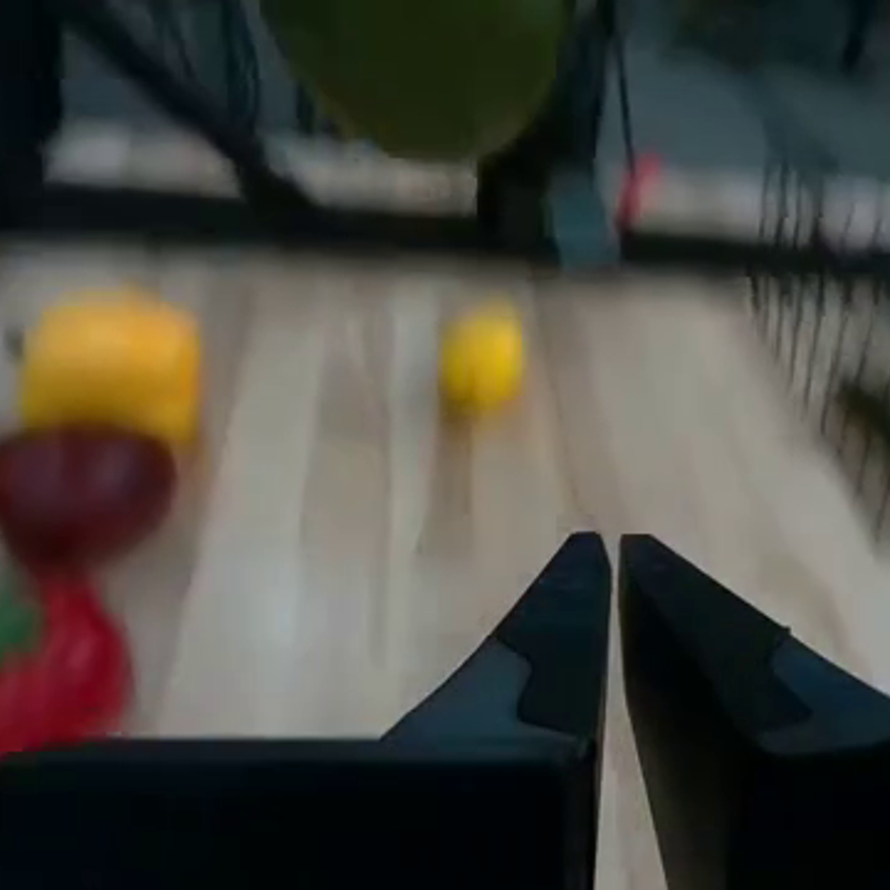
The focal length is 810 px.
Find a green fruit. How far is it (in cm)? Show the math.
Location: (426, 72)
Edge pixels: (300, 80), (552, 80)
Apparent span = 552 - 300 = 252 px
Real span ≈ 4.8 cm
Depth = focal length * real span / apparent span = 810 * 4.8 / 252 = 15.4 cm
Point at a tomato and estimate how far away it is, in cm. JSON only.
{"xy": [16, 683], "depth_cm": 25.4}
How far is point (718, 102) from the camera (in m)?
3.567
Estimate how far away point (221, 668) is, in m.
0.332
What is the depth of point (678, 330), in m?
0.585
